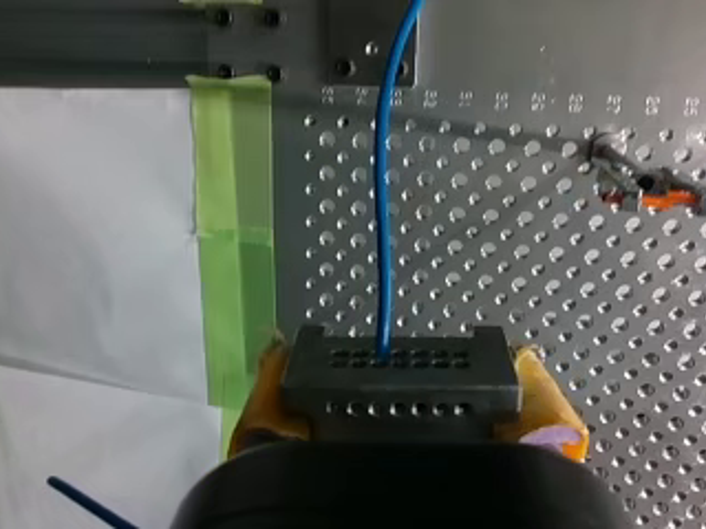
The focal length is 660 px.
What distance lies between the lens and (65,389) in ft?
1.616

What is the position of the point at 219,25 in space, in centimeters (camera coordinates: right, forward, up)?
(-7.7, 39.5, 13.8)

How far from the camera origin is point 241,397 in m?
0.457

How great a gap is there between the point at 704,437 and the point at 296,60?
1.093 ft

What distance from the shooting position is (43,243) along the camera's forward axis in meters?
0.464

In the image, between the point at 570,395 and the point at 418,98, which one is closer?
the point at 418,98

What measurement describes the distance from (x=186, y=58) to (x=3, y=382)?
280 mm

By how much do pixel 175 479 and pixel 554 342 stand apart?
0.291m

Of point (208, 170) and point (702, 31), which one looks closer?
point (702, 31)

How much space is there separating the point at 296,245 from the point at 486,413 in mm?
315

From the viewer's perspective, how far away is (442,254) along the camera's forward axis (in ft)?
1.313

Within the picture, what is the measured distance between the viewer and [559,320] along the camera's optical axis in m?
0.395

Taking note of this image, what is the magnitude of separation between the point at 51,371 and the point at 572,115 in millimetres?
396

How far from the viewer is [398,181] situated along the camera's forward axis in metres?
0.395

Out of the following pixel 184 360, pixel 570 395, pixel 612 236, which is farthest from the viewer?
pixel 184 360

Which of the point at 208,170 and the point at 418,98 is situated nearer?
the point at 418,98

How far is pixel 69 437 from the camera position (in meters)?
0.507

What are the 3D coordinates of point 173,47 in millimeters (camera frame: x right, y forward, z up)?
(-107, 409, 130)

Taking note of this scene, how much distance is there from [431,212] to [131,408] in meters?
0.260

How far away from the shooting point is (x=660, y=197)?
0.218 m

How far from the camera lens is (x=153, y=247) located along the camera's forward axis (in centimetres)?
44.3

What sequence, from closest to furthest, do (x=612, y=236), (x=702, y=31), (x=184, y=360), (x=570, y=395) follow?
(x=702, y=31)
(x=612, y=236)
(x=570, y=395)
(x=184, y=360)

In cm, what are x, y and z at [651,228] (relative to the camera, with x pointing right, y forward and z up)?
(16.9, 37.0, 2.1)
